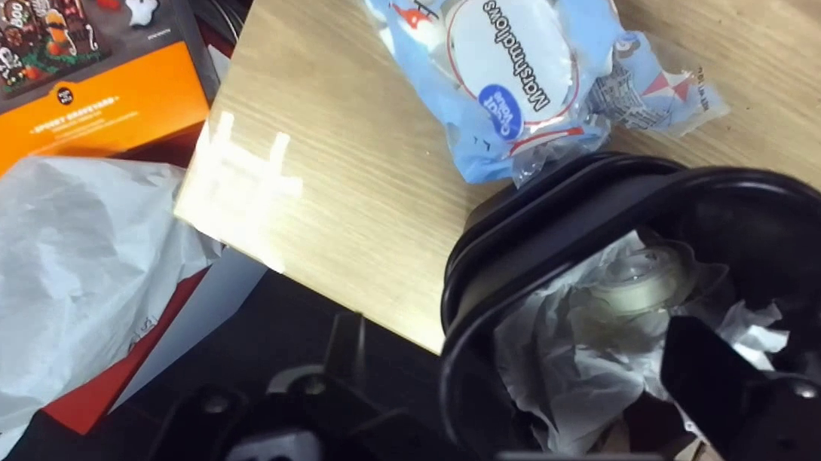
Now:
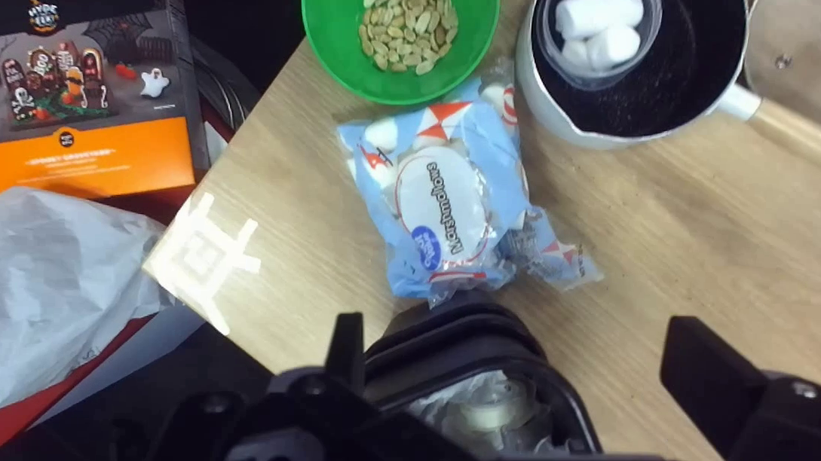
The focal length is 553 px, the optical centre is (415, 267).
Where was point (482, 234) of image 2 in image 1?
[569, 78]
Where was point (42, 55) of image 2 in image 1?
[15, 4]
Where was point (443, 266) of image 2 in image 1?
[527, 129]
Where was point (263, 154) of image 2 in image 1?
[278, 50]
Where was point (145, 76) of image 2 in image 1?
[129, 2]
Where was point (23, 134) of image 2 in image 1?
[19, 100]
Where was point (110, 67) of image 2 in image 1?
[90, 0]
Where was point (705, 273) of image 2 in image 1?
out of view
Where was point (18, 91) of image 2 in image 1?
[1, 52]
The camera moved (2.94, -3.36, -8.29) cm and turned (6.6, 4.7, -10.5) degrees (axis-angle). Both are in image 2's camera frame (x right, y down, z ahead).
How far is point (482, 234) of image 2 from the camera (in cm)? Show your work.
Match in image 1: (569, 78)
Lens distortion: small
Corrected for the turn = (569, 78) rotated by (-6.6, -4.7, 10.5) degrees = (542, 175)
Parallax in x = 542 − 482 = 60 px
Pixels from centre = 542 − 415 = 127 px
Depth = (focal length × move right − pixels from centre × move ahead) / parallax = (553 × 2.94 − 127 × (-8.29)) / 60 = (1625.82 − (-1052.83)) / 60 = 2678.65 / 60 = 44.6 cm
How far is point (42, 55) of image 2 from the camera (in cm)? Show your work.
Match in image 1: (15, 4)
Lens distortion: small
Corrected for the turn = (15, 4) rotated by (-6.6, -4.7, 10.5) degrees = (17, -6)
Parallax in y = -6 − 55 = -61 px
Pixels from centre = -6 − 267 = -273 px
Depth = (focal length × move down − pixels from centre × move ahead) / parallax = (553 × (-3.36) − (-273) × (-8.29)) / (-61) = (-1858.08 − 2263.17) / (-61) = -4121.25 / (-61) = 67.6 cm
